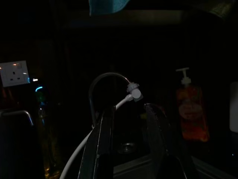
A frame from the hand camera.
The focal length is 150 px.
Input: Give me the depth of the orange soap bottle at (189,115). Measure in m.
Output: approx. 0.543 meters
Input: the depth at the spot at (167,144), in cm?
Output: approx. 6.7 centimeters
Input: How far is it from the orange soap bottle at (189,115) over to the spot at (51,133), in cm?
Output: approx. 47.5 centimeters
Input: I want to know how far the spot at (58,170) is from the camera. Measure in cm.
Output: approx. 47.1 centimeters
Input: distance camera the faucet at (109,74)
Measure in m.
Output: approx. 0.512 meters
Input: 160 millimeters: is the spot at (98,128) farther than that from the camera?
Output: no
